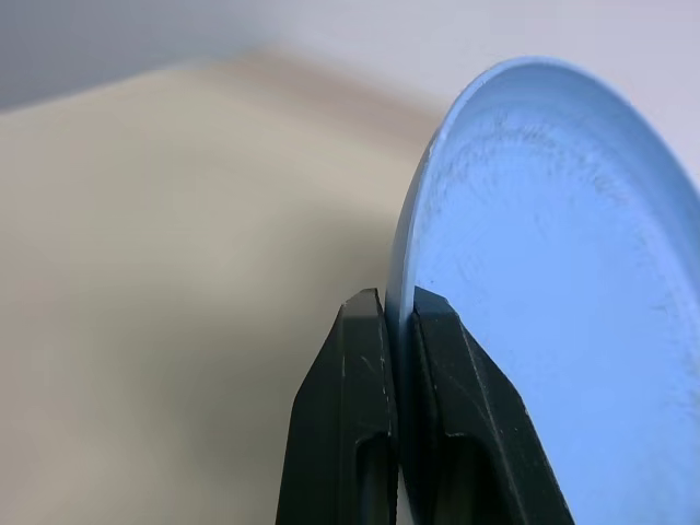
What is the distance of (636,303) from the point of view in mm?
180

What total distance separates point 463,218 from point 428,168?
41 mm

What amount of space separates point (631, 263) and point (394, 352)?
0.514 ft

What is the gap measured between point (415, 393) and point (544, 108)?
0.128 m

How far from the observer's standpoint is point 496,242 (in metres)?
0.136

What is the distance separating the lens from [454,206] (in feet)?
0.418

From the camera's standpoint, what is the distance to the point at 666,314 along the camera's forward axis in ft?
0.623

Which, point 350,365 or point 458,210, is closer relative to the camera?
point 350,365

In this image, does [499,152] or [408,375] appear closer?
[408,375]

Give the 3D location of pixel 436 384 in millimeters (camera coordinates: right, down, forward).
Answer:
(13, 18, 65)

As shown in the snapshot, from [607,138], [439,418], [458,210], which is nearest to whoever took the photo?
[439,418]

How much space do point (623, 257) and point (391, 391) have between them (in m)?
0.163

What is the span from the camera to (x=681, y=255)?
0.197 m

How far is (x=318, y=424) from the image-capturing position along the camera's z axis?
0.062 meters

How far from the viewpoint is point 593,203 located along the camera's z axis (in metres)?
0.176

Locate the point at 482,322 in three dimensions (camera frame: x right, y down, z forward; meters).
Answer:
(0.038, 0.017, 0.123)

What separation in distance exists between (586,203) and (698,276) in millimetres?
77

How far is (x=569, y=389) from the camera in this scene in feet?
0.455

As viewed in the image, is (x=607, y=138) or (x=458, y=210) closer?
(x=458, y=210)

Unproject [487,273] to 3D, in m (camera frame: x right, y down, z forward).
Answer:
(0.041, 0.003, 0.129)

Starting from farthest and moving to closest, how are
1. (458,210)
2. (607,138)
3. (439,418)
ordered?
(607,138)
(458,210)
(439,418)

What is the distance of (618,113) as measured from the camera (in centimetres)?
17.4
